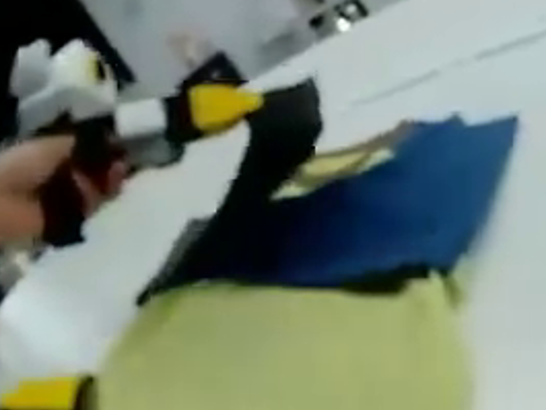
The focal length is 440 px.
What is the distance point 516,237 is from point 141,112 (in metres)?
0.238

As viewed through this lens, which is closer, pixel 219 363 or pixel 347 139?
pixel 219 363

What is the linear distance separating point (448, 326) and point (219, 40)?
2.955 meters

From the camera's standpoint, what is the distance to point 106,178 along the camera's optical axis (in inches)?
11.30

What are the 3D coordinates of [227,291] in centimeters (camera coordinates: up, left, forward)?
(-7.0, 3.7, 34.5)

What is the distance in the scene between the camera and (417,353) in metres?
0.180

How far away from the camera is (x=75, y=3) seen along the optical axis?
3.223m

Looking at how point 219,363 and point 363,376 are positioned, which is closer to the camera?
point 363,376

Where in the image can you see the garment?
[406,200]

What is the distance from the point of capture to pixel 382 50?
2.196ft

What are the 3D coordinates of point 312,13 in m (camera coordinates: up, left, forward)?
(1.202, -0.221, 2.518)

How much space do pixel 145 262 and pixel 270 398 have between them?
396 mm

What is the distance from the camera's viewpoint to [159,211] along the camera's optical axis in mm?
746

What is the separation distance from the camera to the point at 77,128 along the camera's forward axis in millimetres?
277

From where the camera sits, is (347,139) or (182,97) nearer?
(182,97)

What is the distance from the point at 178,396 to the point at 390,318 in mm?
161

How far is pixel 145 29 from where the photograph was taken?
3.053 m

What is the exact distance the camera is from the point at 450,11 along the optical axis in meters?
0.625
